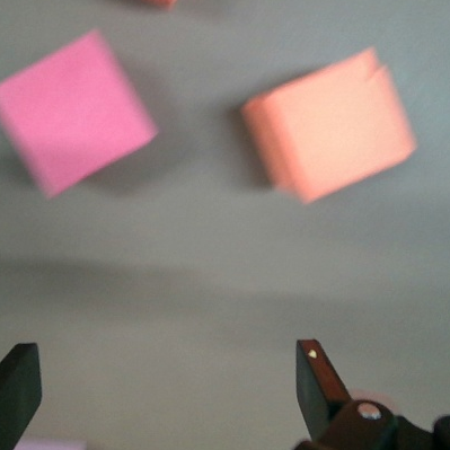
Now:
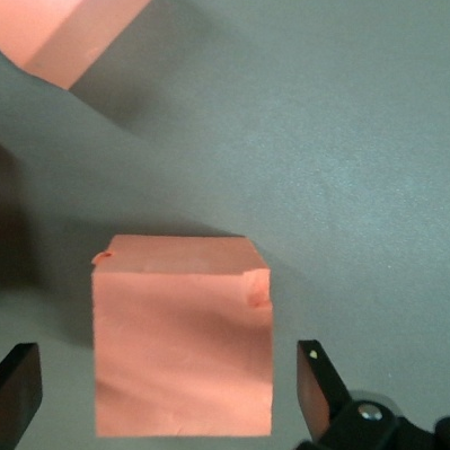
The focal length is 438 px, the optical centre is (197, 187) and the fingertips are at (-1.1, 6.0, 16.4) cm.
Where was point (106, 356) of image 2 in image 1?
[299, 137]
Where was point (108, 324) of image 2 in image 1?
[294, 118]
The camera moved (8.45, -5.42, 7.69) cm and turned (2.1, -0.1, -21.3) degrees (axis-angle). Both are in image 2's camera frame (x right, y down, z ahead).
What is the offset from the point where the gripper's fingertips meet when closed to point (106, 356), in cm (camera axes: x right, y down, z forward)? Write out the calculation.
Match in image 1: (299, 137)
Lens distortion: small
Corrected for the turn = (299, 137) rotated by (-2.1, 0.1, 21.3) degrees = (308, 193)
Shift in x = 308 - 106 = 202 px
Pixels from centre = 308 - 197 = 111 px
Depth = (focal length * move right - pixels from centre * move ahead) / shift = (438 * 8.45 - 111 * 7.69) / 202 = (3701.1 - 853.59) / 202 = 2847.51 / 202 = 14.1 cm
Right of the camera = (x - centre x) * depth / focal length = (106 - 197) * 14.1 / 438 = -2.9 cm
Down from the camera = (y - centre y) * depth / focal length = (356 - 187) * 14.1 / 438 = 5.4 cm
Offset = (right, down, depth) - fingertips = (-2.9, 5.4, 14.1) - (-1.1, 6.0, 16.4) = (-1.8, -0.6, -2.3) cm
Between the fingers? yes
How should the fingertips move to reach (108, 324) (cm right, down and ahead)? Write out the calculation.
Match in image 1: (294, 118)
Lens distortion: small
Corrected for the turn = (294, 118) rotated by (-2.1, 0.1, 21.3) degrees = (310, 174)
Shift in x = 310 - 108 = 202 px
Pixels from centre = 310 - 197 = 113 px
Depth = (focal length * move right - pixels from centre * move ahead) / shift = (438 * 8.45 - 113 * 7.69) / 202 = (3701.1 - 868.97) / 202 = 2832.13 / 202 = 14.0 cm
Right of the camera = (x - centre x) * depth / focal length = (108 - 197) * 14.0 / 438 = -2.8 cm
Down from the camera = (y - centre y) * depth / focal length = (324 - 187) * 14.0 / 438 = 4.4 cm
Offset = (right, down, depth) - fingertips = (-2.8, 4.4, 14.0) - (-1.1, 6.0, 16.4) = (-1.7, -1.6, -2.4) cm
Between the fingers? no
